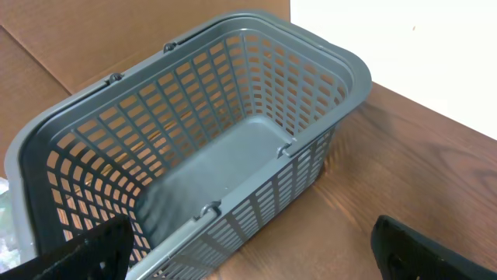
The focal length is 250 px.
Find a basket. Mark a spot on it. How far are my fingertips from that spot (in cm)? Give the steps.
Where the fingertips would meet: pixel (247, 229), depth ≈ 9.5 cm
Basket: pixel (341, 57), depth ≈ 33.7 cm
Forward = object depth − fingertip depth = 33.7 − 9.5 = 24.2 cm
Right of the fingertips ≈ 12.3 cm
Down from the fingertips ≈ -14.4 cm
Total distance = √(forward² + right² + down²) = √(24.2² + 12.3² + (-14.4)²) = 30.7 cm
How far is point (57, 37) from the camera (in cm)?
44.6
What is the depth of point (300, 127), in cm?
51.9
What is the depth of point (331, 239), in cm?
46.5
